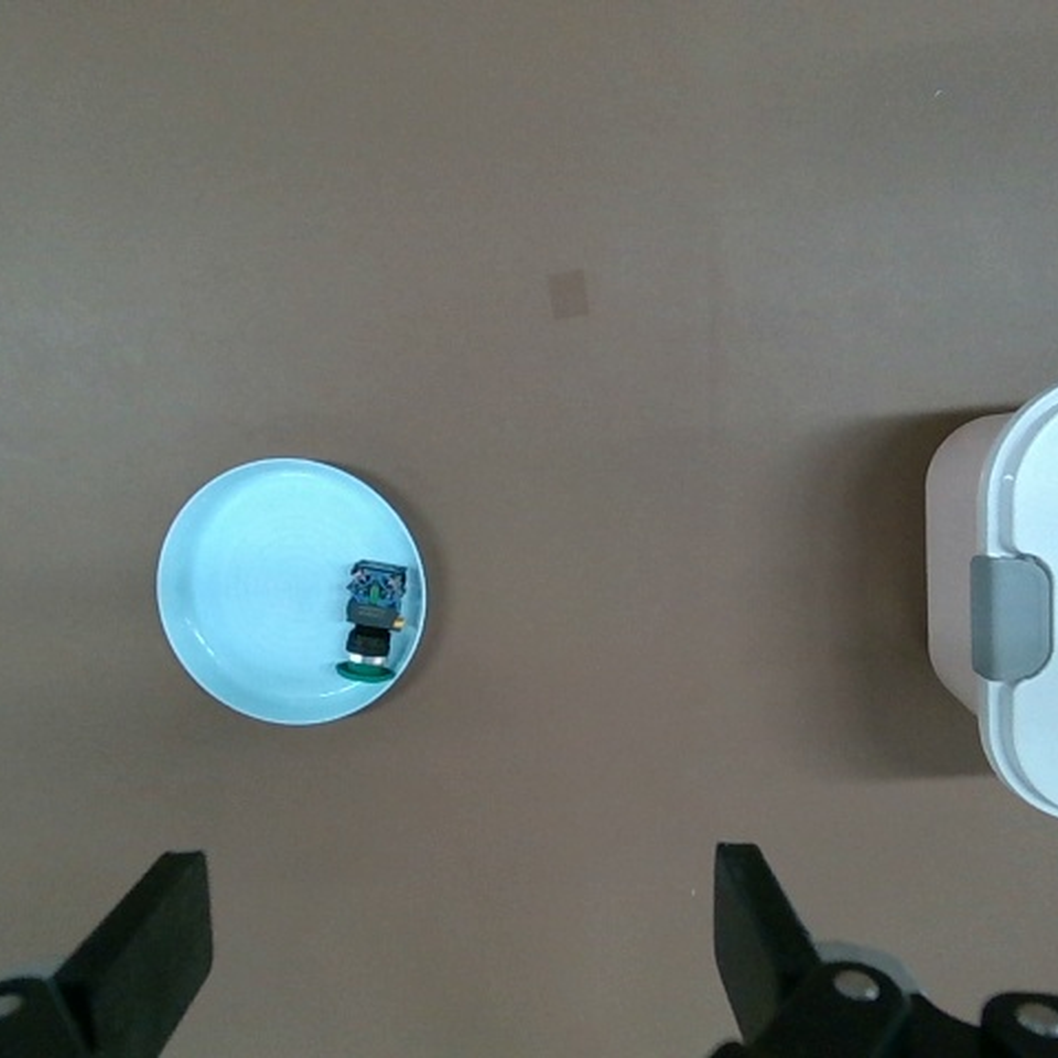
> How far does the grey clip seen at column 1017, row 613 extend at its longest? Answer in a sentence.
The true length of the grey clip seen at column 1017, row 613, not its pixel size, is 65 millimetres.
